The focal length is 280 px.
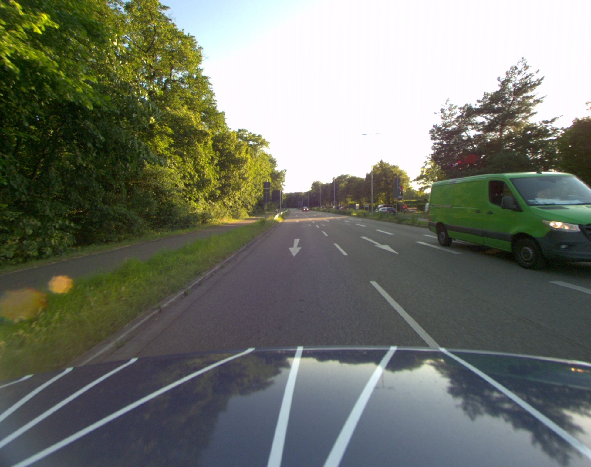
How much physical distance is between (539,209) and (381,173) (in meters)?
65.1

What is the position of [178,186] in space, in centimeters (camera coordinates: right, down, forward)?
(-698, -285, 1640)

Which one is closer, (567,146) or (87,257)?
(87,257)

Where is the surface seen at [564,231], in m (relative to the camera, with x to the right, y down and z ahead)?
(5.79, -0.06, 5.86)

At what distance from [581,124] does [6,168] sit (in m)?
51.3

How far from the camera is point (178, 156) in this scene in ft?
59.7

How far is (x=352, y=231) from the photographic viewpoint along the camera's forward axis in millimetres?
17612

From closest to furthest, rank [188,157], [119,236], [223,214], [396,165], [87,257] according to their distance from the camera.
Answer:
[87,257]
[119,236]
[188,157]
[223,214]
[396,165]

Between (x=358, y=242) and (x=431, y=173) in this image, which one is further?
(x=431, y=173)

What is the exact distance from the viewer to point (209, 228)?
20.4m

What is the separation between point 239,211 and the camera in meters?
37.1

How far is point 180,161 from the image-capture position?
17.5 m

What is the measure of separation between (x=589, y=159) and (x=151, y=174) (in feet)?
160

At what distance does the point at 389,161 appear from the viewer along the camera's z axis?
68842mm

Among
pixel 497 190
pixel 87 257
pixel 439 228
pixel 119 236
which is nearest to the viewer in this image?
pixel 497 190

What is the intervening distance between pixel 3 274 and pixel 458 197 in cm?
1261

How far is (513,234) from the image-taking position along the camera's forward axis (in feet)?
21.1

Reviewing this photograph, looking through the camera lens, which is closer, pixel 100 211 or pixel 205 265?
pixel 205 265

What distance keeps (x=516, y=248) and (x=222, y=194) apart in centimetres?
2515

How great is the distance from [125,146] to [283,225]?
55.1 ft

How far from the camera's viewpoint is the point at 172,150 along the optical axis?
16.2m

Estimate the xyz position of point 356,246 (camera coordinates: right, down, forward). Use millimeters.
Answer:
(2452, 505, 11176)

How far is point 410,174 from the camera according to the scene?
7004 cm
